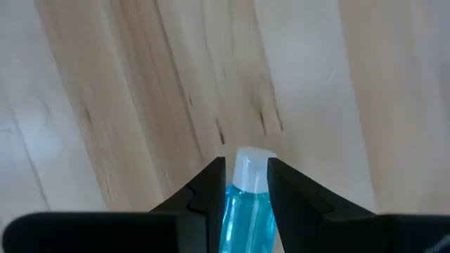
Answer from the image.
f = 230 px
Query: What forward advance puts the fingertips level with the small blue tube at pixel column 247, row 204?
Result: 0.018 m
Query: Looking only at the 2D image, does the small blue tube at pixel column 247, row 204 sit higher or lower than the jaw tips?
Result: Lower
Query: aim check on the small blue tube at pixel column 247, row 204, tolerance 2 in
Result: Yes
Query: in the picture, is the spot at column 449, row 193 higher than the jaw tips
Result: No
